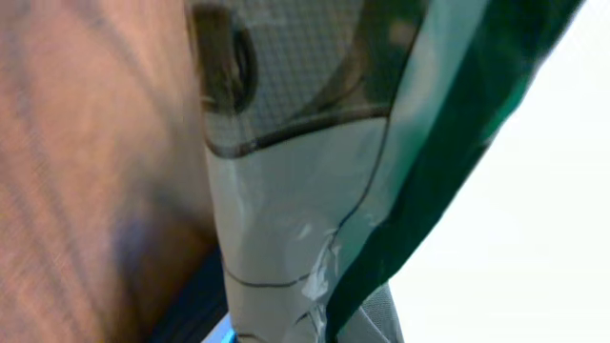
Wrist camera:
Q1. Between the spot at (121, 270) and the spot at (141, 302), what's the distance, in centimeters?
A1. approx. 2.5 centimeters

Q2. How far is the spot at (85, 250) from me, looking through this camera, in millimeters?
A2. approx. 161 millimeters

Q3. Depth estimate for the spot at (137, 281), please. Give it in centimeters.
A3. approx. 18.2 centimeters

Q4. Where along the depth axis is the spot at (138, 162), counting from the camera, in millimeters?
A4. approx. 184 millimeters

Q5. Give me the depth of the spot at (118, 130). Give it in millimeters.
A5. approx. 175 millimeters

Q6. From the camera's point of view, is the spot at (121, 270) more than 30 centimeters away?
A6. no

